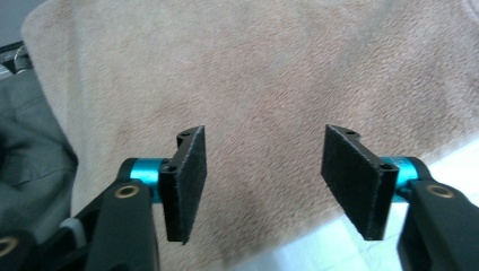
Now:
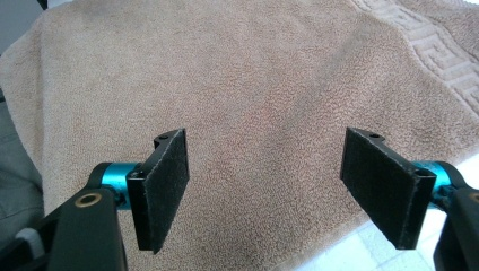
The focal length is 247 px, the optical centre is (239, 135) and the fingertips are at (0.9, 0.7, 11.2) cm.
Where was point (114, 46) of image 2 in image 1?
[147, 6]
